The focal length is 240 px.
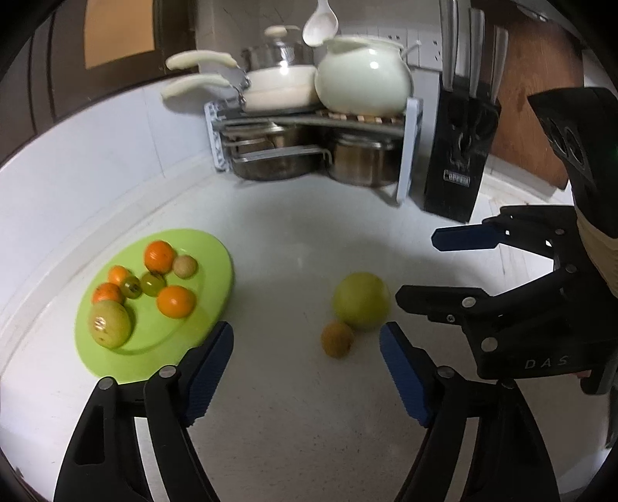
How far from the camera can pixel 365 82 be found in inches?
9.56

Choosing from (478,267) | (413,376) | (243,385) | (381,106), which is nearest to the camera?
(413,376)

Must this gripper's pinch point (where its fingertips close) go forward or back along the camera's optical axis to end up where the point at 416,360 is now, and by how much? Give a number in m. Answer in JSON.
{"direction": "back", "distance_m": 0.052}

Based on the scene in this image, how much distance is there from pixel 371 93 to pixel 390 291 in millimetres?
258

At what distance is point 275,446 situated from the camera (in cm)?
12.9

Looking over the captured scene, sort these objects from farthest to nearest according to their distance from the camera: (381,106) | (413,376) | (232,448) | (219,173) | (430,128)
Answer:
(219,173)
(430,128)
(381,106)
(232,448)
(413,376)

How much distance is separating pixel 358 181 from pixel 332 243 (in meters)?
0.170

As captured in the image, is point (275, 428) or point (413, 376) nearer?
point (413, 376)

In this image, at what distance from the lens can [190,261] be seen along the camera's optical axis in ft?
0.786

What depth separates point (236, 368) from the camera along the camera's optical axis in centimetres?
17.6

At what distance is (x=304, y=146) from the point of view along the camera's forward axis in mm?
386

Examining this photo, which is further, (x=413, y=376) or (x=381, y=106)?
(x=381, y=106)

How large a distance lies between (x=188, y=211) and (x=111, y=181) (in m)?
0.166

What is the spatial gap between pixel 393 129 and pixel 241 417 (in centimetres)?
36.3

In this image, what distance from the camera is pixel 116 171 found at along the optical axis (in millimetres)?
295

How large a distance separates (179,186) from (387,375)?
48.0 centimetres

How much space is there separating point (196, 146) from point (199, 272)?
340mm

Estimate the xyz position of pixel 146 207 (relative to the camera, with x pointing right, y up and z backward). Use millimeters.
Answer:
(-304, 103, -370)

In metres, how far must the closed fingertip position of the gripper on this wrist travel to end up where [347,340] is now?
0.058

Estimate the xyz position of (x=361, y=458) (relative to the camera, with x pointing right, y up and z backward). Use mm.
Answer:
(38, -134, -119)

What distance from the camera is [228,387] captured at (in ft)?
0.534

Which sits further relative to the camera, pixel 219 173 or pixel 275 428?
pixel 219 173

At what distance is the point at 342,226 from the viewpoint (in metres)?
0.314

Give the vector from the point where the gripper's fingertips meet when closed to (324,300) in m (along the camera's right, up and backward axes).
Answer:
(0.018, -0.002, -0.095)

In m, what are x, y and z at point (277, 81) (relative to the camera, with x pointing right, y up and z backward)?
(-0.050, 0.309, -0.319)

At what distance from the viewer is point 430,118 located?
0.386m

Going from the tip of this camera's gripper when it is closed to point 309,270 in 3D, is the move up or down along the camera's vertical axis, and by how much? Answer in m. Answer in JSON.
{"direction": "up", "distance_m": 0.026}
